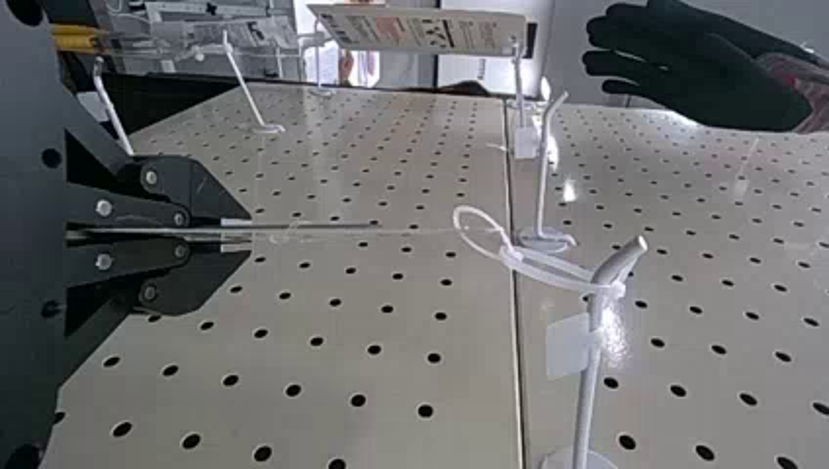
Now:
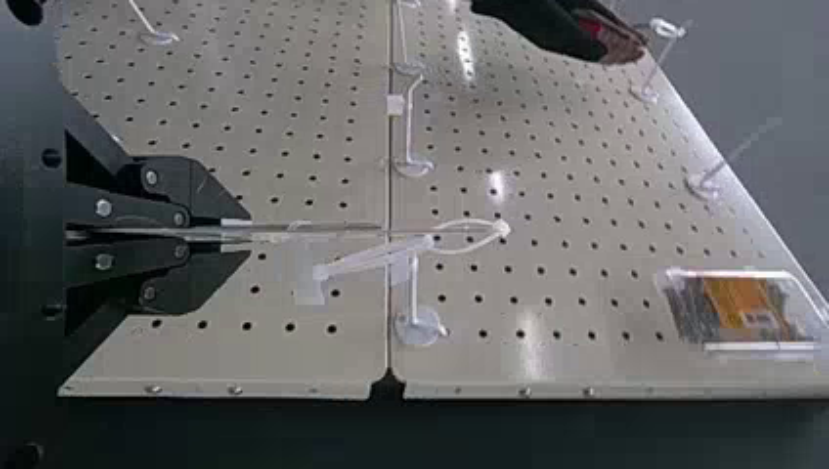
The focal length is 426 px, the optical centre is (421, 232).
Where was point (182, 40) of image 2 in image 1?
[288, 130]
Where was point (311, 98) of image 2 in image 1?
[414, 174]
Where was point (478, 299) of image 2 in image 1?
[700, 456]
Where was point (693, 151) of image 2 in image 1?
out of view
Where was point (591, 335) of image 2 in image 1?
out of view
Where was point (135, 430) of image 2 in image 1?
out of view
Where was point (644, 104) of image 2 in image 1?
out of view
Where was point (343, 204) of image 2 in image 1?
[445, 281]
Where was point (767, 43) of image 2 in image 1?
out of view
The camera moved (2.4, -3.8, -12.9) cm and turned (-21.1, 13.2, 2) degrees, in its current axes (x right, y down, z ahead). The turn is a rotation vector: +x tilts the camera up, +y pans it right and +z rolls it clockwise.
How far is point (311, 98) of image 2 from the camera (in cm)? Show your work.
Match in image 1: (414, 174)
Lens distortion: small
Corrected for the turn = (414, 174) rotated by (21.1, -13.2, -2) degrees = (299, -7)
Shift in y = -7 - 98 = -105 px
Pixels from centre = -7 - 232 = -239 px
Depth = (focal length * move down - pixels from centre * move ahead) / shift = (426 * (-3.8) - (-239) * (-12.9)) / (-105) = (-1618.8 - 3083.1) / (-105) = -4701.9 / (-105) = 44.8 cm
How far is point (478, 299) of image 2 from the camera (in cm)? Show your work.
Match in image 1: (700, 456)
Lens distortion: small
Corrected for the turn = (700, 456) rotated by (21.1, -13.2, -2) degrees = (560, 262)
Shift in x = 560 - 478 = 82 px
Pixels from centre = 560 - 421 = 139 px
Depth = (focal length * move right - pixels from centre * move ahead) / shift = (426 * 2.4 - 139 * (-12.9)) / 82 = (1022.4 - (-1793.1)) / 82 = 2815.5 / 82 = 34.3 cm
